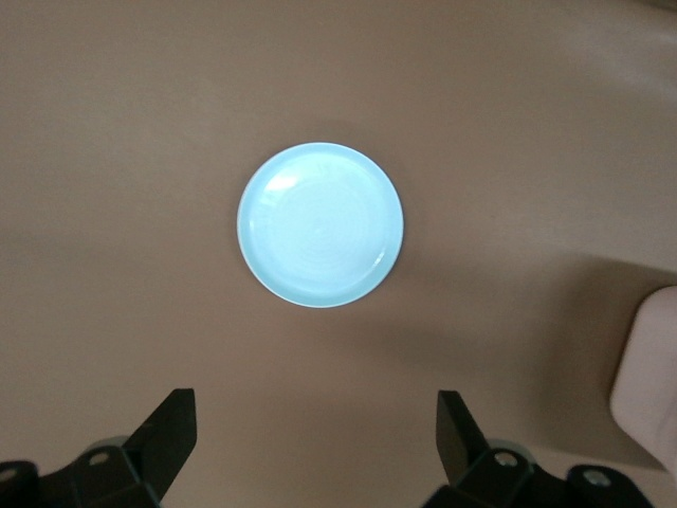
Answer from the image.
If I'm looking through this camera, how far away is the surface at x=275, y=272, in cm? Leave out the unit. 47.8
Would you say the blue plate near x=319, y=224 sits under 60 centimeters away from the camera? Yes
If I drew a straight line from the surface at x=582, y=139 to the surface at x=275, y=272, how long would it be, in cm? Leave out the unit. 39.5
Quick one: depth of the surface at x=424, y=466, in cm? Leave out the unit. 52.4
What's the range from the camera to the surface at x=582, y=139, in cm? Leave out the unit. 48.1
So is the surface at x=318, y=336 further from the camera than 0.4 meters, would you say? Yes
